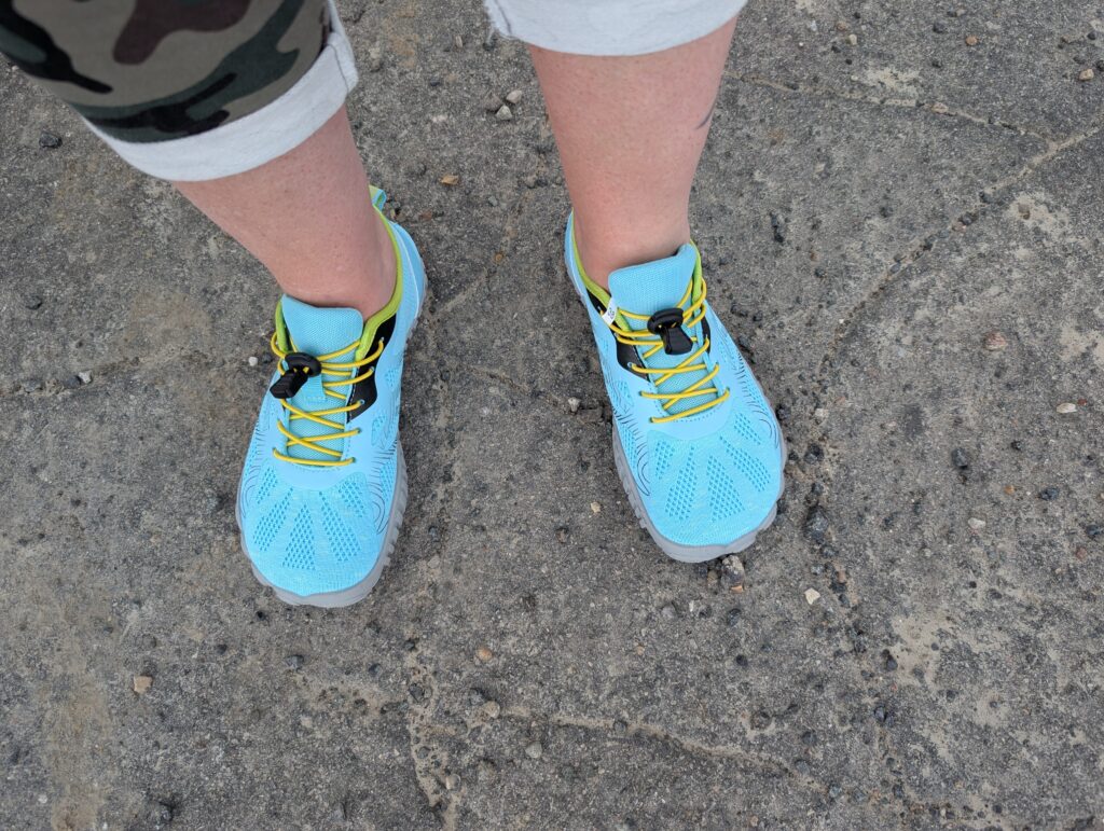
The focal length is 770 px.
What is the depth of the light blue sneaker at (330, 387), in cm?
46.2
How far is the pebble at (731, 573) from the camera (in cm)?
46.1
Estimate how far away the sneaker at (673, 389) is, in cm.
46.9
